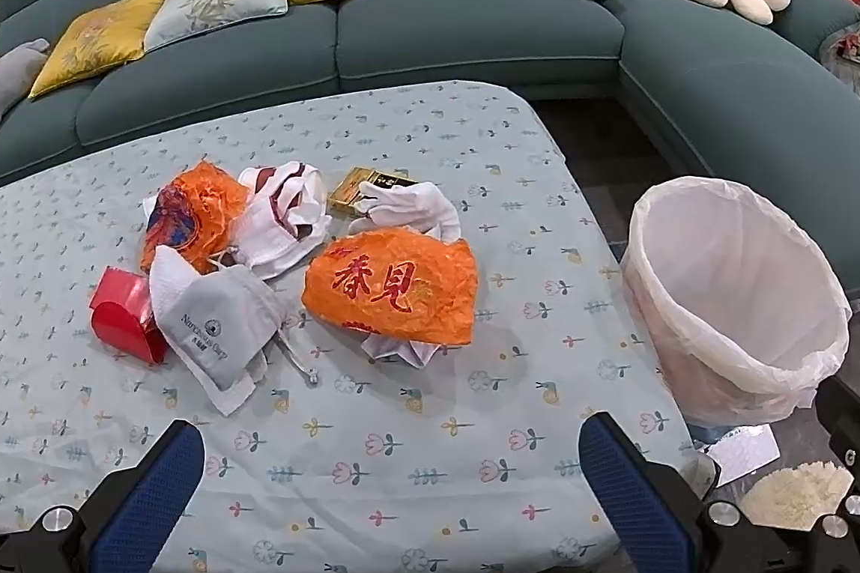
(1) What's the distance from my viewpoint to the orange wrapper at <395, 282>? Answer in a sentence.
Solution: The depth at the orange wrapper at <395, 282> is 0.312 m.
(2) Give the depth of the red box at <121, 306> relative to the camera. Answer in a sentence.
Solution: The red box at <121, 306> has a depth from the camera of 0.345 m.
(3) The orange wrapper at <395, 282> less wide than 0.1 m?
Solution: Yep.
